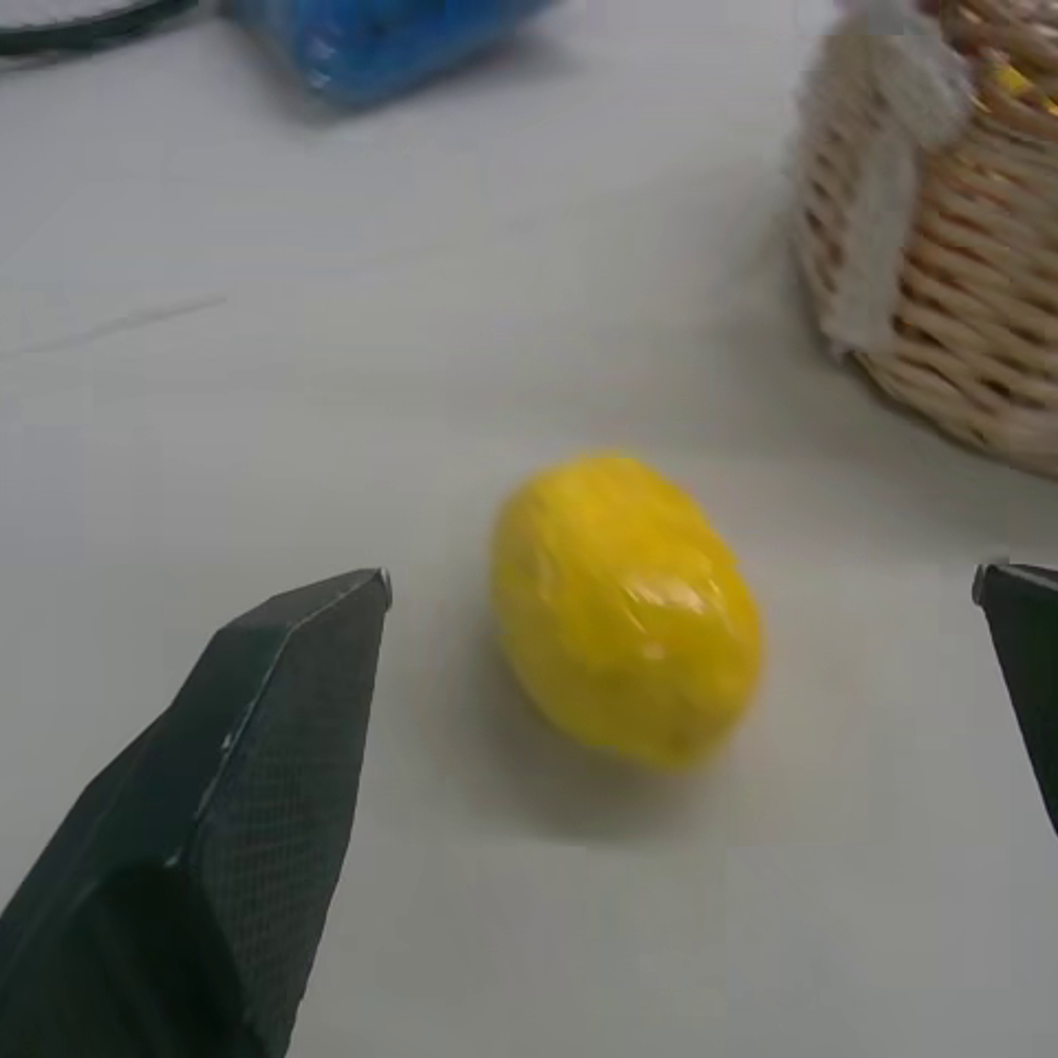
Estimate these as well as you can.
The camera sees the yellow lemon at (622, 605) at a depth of 15.8cm.
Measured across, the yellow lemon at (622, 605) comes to 4.8cm.
